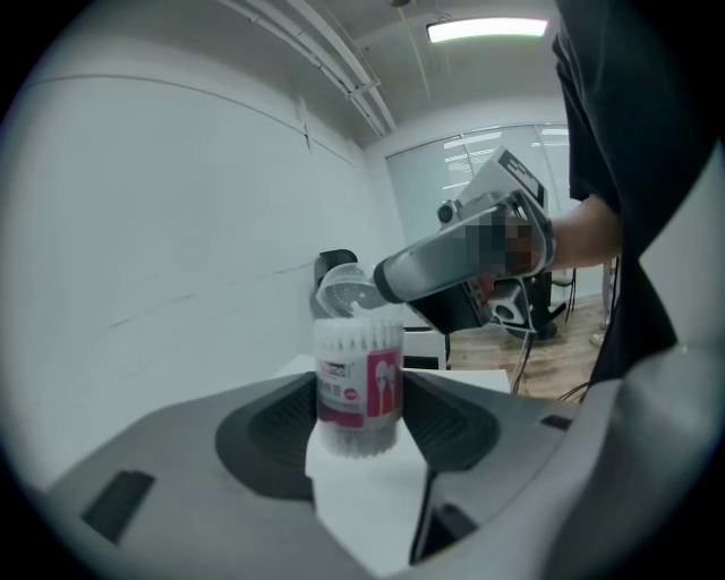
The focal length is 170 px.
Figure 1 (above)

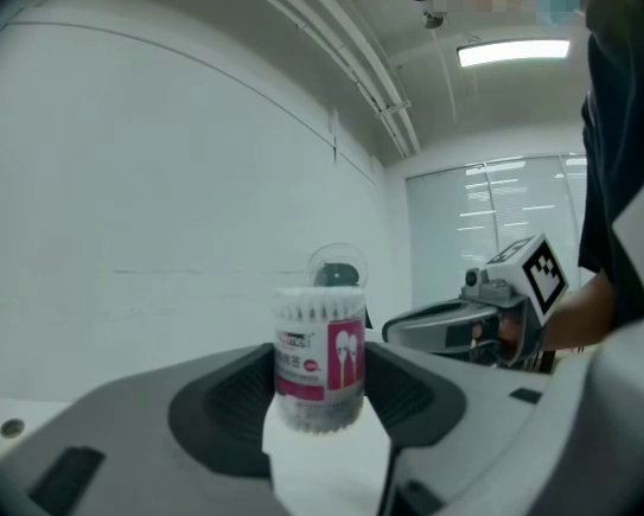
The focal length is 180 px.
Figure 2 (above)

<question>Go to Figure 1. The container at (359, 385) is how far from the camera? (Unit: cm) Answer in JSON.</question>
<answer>{"estimate_cm": 7.6}</answer>
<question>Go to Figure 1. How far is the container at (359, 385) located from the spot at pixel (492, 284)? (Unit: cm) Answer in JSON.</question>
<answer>{"estimate_cm": 14.0}</answer>
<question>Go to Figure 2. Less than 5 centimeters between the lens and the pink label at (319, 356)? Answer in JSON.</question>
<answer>{"estimate": false}</answer>
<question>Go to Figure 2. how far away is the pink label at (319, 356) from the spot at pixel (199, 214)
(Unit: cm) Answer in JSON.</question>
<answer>{"estimate_cm": 75.0}</answer>
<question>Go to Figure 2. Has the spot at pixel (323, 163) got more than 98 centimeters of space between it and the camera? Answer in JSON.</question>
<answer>{"estimate": true}</answer>
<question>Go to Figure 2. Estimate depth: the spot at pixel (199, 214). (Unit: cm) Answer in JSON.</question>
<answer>{"estimate_cm": 61.2}</answer>
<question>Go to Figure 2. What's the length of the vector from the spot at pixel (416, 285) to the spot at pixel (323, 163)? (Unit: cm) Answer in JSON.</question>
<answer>{"estimate_cm": 186.8}</answer>
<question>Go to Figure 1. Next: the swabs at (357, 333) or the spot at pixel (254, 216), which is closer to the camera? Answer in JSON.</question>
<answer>{"estimate": "swabs at (357, 333)"}</answer>
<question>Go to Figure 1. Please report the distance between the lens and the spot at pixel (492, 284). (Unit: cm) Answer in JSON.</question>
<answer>{"estimate_cm": 13.1}</answer>
